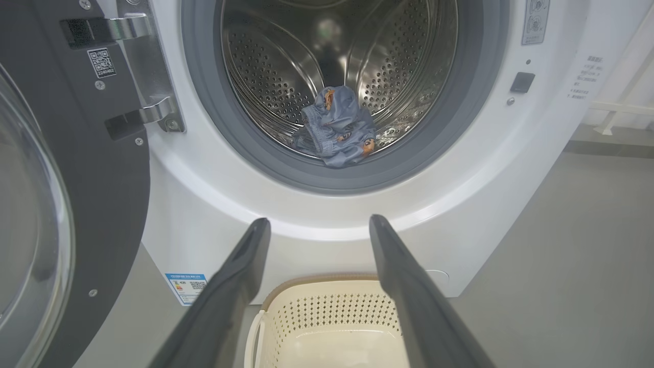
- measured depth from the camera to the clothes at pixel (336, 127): 381 mm
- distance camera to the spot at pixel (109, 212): 210 mm
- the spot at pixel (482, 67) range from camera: 253 mm
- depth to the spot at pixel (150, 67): 223 mm
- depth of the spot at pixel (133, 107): 210 mm
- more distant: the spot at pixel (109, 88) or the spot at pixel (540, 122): the spot at pixel (540, 122)
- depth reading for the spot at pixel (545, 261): 594 mm
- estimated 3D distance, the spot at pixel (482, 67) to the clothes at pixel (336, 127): 198 mm
